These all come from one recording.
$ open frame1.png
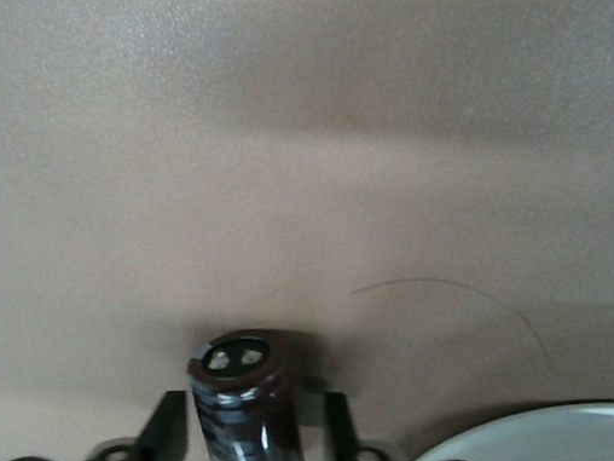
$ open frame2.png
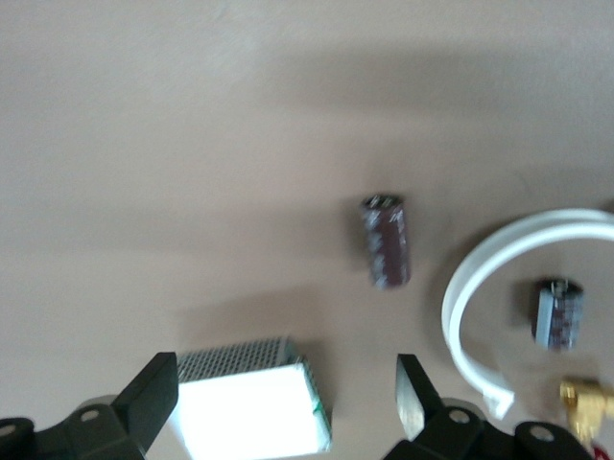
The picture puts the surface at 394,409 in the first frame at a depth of 15.7 cm.
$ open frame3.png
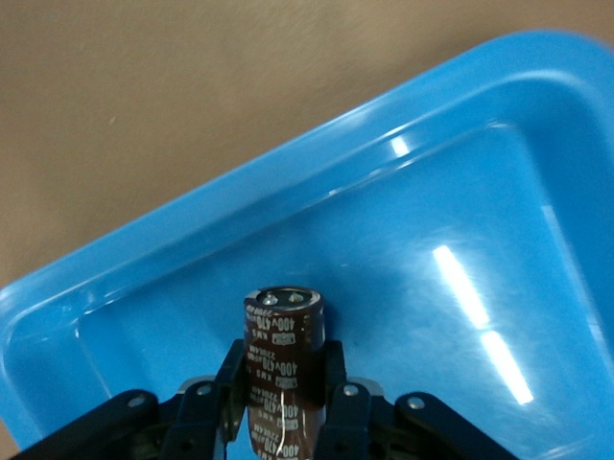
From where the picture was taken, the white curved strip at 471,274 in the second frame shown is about 26.4 cm away.
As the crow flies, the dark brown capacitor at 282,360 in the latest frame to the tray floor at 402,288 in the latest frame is 5.8 cm.
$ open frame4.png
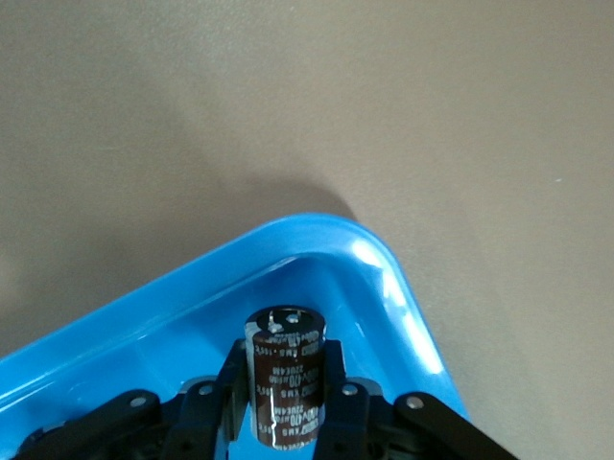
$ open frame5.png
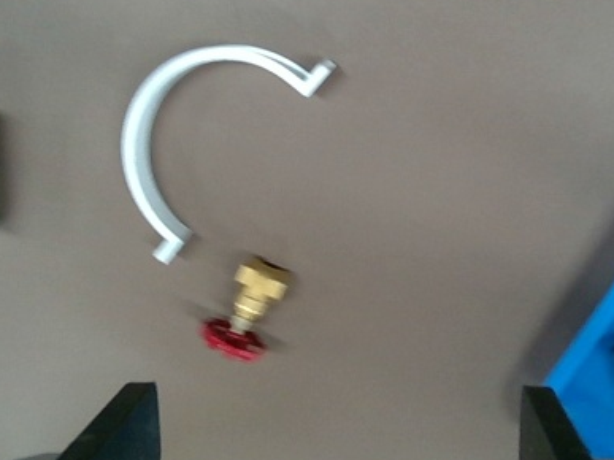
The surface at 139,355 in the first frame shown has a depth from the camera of 16.0 cm.
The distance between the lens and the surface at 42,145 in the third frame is 16.6 cm.
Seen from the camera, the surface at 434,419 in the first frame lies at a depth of 15.6 cm.
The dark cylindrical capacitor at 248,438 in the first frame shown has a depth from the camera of 13.3 cm.
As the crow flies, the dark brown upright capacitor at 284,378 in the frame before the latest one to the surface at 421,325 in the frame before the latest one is 5.4 cm.
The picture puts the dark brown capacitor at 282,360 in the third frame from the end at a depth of 13.3 cm.
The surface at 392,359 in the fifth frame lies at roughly 50.8 cm from the camera.
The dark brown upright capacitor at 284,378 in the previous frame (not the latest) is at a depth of 13.1 cm.
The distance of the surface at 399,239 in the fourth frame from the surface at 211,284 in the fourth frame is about 8.3 cm.
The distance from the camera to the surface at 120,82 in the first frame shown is 12.8 cm.
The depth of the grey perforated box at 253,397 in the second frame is 30.1 cm.
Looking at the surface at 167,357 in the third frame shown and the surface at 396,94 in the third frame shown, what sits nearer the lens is the surface at 396,94 in the third frame shown.
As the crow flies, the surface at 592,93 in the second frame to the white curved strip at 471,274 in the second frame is 13.6 cm.
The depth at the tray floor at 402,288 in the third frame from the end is 15.6 cm.
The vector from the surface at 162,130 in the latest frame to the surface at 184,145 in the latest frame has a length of 2.0 cm.
